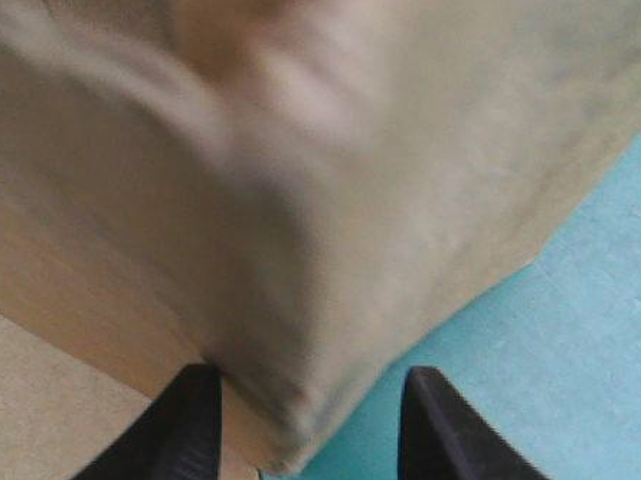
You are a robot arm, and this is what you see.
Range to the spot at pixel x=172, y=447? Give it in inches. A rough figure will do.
Approximately 4 inches
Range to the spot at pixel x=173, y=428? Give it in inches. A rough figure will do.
Approximately 4 inches
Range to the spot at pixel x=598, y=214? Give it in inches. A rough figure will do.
Approximately 9 inches
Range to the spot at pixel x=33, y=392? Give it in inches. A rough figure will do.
Approximately 8 inches
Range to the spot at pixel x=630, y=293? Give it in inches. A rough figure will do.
Approximately 9 inches
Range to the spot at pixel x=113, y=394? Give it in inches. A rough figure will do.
Approximately 8 inches
